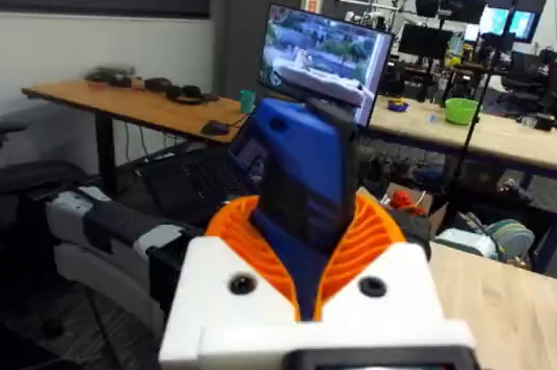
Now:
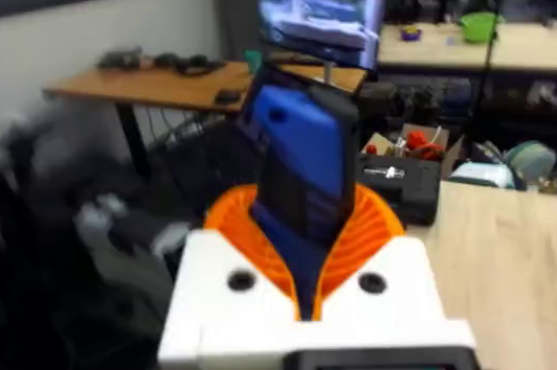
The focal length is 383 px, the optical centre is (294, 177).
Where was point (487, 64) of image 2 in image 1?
[466, 143]
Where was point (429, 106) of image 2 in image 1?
[406, 176]
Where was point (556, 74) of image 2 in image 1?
[527, 164]
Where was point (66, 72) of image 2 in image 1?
[52, 76]
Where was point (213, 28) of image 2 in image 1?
[208, 66]
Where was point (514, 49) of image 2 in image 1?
[490, 136]
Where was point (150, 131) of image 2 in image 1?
[125, 151]
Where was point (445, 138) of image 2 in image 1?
[429, 202]
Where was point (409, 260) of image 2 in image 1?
on the gripper
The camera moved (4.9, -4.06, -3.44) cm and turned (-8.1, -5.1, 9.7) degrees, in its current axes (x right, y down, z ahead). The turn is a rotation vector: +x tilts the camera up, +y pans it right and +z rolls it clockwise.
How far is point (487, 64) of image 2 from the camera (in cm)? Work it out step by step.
Same point in image 1: (466, 143)
Lens distortion: small
Without the rotation = (466, 143) rotated by (8.1, 5.1, -9.7) degrees = (501, 51)
Shift in x = 501 - 487 = 14 px
Pixels from centre = 501 - 294 = 207 px
Depth = (focal length × move right - pixels from centre × move ahead) / shift = (383 × 4.9 - 207 × (-3.44)) / 14 = (1876.7 - (-712.08)) / 14 = 2588.78 / 14 = 184.9 cm
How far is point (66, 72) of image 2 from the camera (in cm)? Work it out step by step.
Same point in image 1: (52, 76)
Lens distortion: small
Without the rotation = (52, 76) rotated by (8.1, 5.1, -9.7) degrees = (71, 63)
Shift in y = 63 - 72 = -9 px, too small to triangulate
Estimated depth ≈ 217.9 cm
